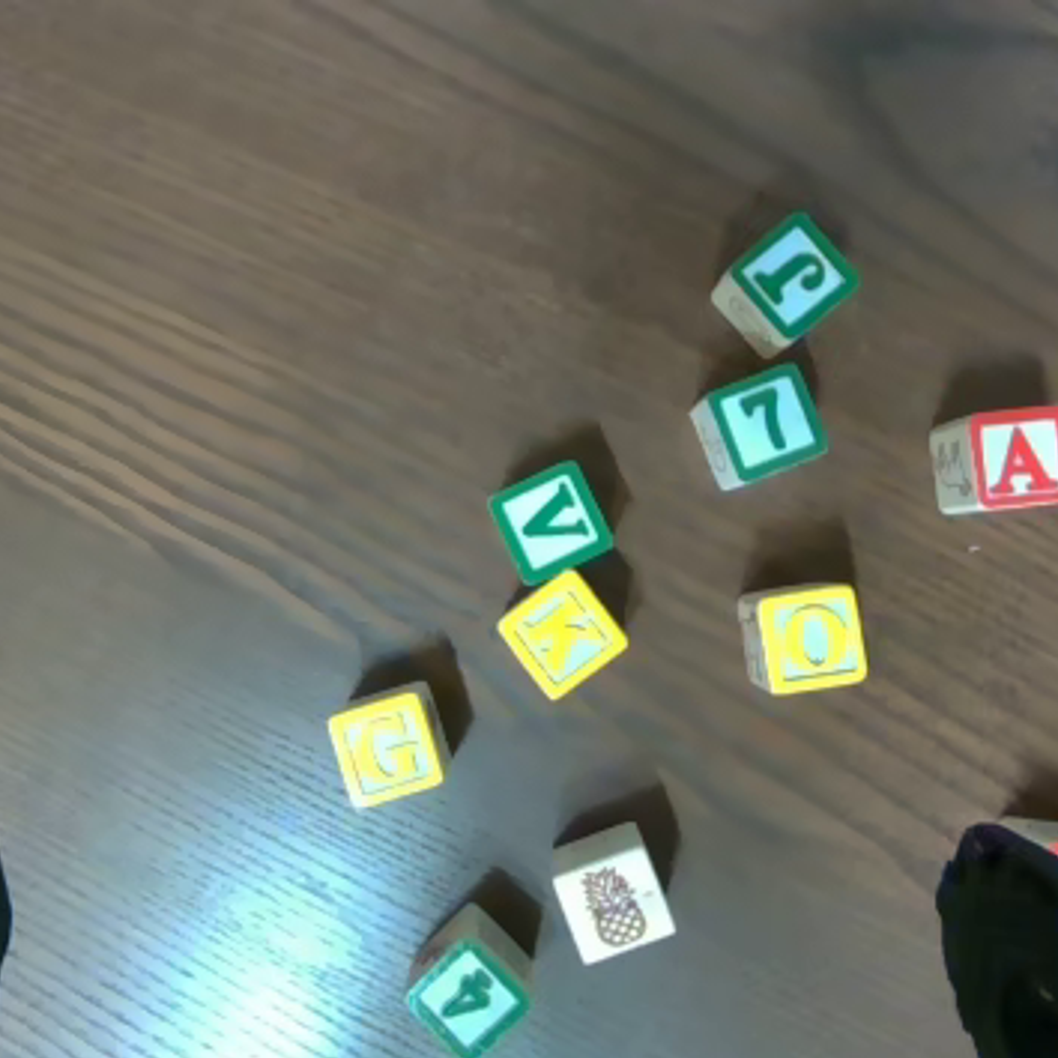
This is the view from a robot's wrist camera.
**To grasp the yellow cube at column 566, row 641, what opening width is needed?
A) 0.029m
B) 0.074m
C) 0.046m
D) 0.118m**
A)

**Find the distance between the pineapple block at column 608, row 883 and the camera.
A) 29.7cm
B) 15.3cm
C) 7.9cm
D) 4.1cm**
A)

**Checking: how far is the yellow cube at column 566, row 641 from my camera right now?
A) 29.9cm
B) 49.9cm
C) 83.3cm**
A)

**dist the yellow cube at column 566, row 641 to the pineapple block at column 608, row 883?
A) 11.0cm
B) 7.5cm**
B)

